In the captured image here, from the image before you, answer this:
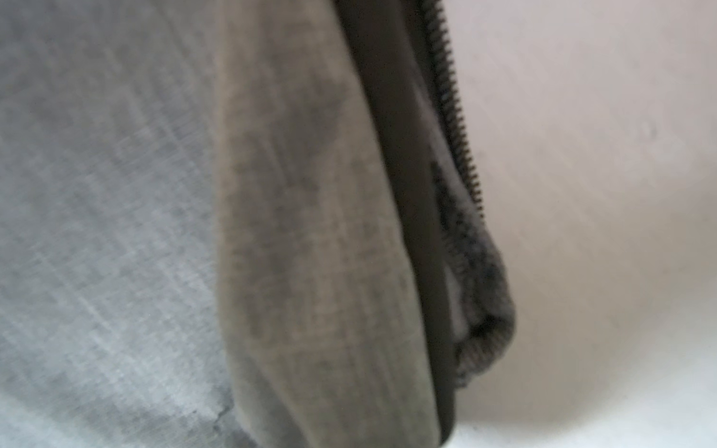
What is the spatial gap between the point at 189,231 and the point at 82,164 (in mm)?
23

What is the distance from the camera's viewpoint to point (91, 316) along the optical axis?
0.08 m

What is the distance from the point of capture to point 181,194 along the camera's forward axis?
6.8 centimetres

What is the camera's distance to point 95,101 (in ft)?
0.22

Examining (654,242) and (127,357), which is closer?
(654,242)

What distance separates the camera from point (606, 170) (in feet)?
0.21

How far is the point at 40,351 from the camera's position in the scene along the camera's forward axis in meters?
0.09

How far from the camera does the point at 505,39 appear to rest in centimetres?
6.4

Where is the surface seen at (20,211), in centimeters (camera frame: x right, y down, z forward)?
(-7.2, -0.2, 7.5)

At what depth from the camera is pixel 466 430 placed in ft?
0.31

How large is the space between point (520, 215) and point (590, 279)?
2.2 centimetres

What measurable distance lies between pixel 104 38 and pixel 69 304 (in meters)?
0.06

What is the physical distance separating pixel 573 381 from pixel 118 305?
0.380 ft

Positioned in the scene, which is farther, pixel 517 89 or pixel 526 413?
pixel 526 413

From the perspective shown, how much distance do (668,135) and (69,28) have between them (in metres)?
0.11

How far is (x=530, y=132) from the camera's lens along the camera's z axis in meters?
0.07

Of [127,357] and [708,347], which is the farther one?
[127,357]

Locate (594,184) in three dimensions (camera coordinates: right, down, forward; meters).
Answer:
(0.050, -0.008, 0.065)

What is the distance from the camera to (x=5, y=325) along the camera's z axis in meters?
0.09

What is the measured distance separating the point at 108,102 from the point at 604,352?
0.12 metres

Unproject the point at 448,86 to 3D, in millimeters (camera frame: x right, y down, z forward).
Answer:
(20, -27, 69)
